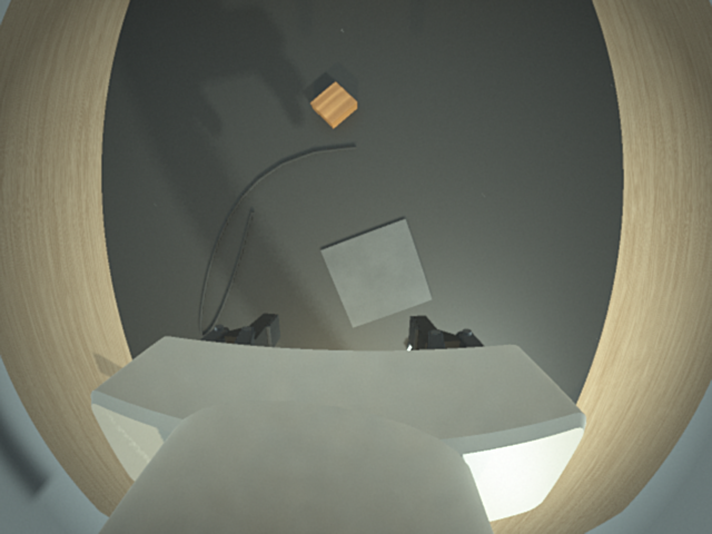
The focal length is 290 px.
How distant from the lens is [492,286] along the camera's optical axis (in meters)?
0.292

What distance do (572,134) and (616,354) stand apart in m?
1.718

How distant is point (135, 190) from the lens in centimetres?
27.1

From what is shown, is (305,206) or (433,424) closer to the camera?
(433,424)

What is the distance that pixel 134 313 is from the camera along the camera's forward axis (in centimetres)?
31.0

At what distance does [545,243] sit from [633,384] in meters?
2.151

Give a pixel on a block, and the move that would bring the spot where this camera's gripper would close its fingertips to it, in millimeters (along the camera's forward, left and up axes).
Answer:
[334, 105], offset (82, 13, 182)

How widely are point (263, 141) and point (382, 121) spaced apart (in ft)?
0.395

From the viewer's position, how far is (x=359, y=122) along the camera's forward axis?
256 millimetres

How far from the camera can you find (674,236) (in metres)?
0.971

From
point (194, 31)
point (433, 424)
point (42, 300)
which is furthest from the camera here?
point (42, 300)

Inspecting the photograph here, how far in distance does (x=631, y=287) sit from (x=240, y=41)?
6.116 feet

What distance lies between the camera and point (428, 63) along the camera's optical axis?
238 millimetres

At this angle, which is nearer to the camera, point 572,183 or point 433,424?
point 433,424

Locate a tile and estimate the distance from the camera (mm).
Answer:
[377,273], 288 mm

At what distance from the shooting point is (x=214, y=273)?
0.294m

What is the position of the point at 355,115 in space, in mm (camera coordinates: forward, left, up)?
(254, 1, 149)

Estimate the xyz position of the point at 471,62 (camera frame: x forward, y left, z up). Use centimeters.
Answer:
(23.5, -12.3, 21.8)

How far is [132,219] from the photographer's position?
28.0 centimetres
